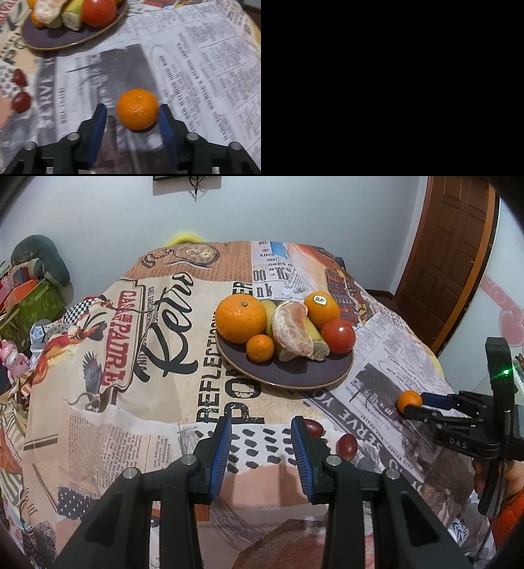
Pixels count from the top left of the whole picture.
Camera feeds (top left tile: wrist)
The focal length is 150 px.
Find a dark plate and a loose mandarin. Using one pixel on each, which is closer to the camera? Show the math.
Dark plate: at (48, 38), depth ≈ 20.3 cm
Loose mandarin: at (137, 109), depth ≈ 11.5 cm
Depths: 11.5 < 20.3
Closer to the camera: loose mandarin
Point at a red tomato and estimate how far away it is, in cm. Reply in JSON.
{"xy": [99, 9], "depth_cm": 17.4}
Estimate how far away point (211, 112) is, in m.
0.133
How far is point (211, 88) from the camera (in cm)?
14.9
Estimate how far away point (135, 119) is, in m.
0.114
